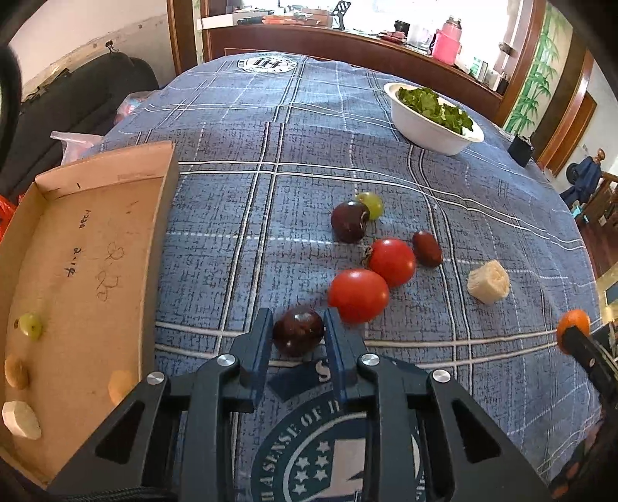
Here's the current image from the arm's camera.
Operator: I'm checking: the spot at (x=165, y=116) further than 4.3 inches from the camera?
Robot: yes
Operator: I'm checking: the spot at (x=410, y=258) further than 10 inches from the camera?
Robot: no
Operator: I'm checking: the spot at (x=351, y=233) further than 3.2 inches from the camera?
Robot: yes
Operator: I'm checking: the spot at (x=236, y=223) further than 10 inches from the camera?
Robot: no
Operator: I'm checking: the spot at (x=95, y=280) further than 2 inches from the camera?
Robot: yes
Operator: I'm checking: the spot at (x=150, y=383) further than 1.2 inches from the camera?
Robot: yes
